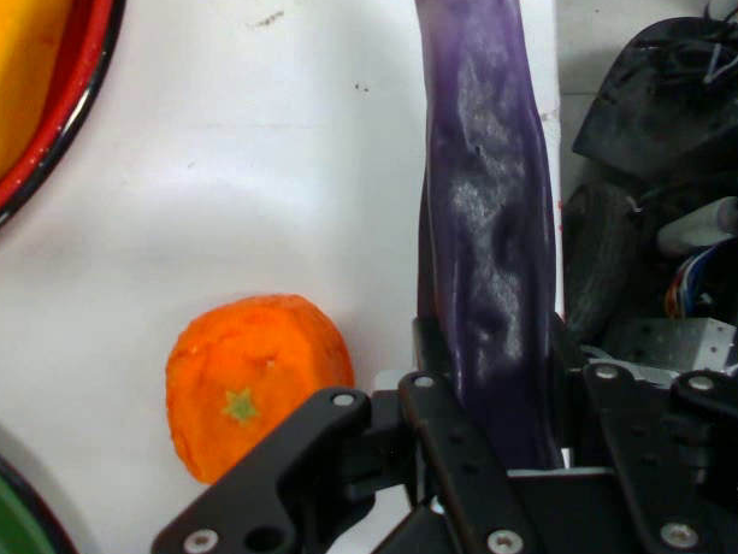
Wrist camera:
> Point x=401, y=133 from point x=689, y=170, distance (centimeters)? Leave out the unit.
47.4
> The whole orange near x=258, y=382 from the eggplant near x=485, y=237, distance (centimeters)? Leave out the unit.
7.6
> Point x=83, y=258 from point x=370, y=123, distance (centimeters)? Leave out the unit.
11.1
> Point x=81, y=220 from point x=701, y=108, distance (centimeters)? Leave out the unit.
56.1
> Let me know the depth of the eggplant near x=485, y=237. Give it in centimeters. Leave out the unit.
17.6
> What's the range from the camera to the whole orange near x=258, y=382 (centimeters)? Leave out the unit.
20.3
